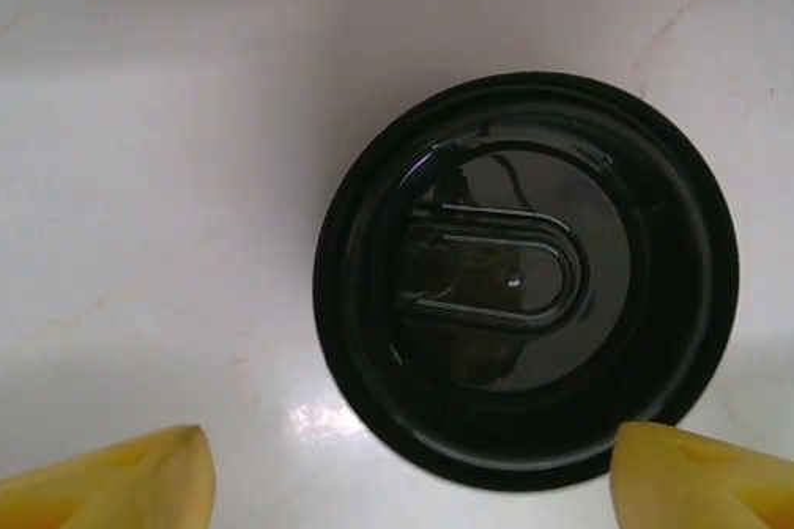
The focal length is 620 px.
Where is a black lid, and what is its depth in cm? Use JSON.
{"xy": [523, 282], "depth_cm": 14.6}
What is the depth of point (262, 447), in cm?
19.3
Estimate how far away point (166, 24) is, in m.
0.159
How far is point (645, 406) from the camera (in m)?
0.135
